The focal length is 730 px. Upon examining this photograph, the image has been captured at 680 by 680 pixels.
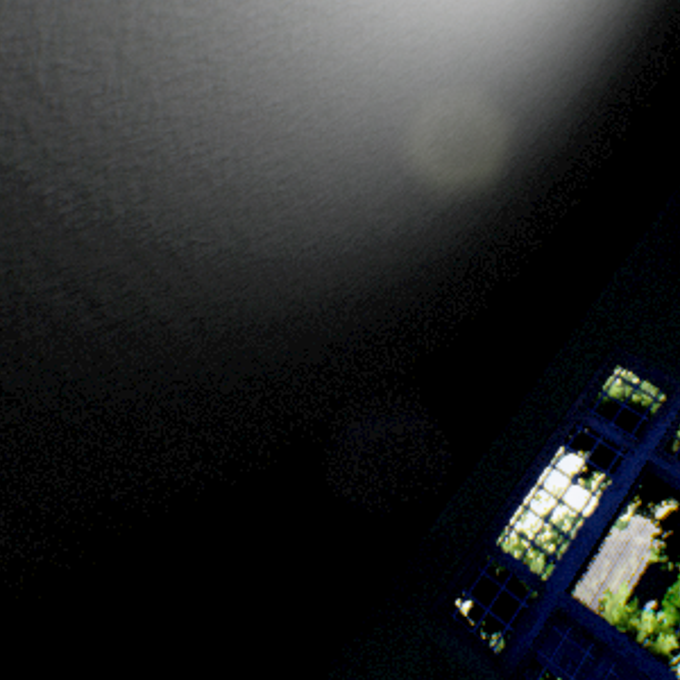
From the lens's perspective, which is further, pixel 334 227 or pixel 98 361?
pixel 334 227

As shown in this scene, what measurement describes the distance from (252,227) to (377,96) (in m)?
0.59

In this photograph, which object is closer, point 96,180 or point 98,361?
point 96,180

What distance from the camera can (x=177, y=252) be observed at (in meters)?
1.99

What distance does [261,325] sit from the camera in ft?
8.06

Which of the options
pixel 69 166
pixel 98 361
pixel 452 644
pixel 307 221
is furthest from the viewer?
pixel 452 644

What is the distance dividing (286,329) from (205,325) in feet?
1.33

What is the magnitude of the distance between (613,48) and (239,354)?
250 cm

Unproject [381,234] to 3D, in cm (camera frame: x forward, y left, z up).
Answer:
(272, -17, 41)

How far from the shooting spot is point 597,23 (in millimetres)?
3164

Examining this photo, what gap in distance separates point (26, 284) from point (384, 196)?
1291 mm

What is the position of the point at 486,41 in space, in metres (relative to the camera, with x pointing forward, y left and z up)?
(2.55, -0.54, 1.11)

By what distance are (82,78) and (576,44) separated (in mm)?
2403

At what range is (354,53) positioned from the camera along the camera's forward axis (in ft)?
6.80

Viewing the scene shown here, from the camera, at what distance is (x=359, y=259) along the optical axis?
2694 millimetres

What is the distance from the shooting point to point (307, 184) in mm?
2235

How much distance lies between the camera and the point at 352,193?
2.44 metres

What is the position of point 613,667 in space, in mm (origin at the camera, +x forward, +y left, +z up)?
(5158, -1959, -2306)

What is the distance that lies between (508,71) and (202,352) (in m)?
1.64

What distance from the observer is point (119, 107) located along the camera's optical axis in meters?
1.62

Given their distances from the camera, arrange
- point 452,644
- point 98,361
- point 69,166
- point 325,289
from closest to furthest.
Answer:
point 69,166
point 98,361
point 325,289
point 452,644

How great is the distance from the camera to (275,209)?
7.18 feet

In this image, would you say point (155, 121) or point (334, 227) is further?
point (334, 227)
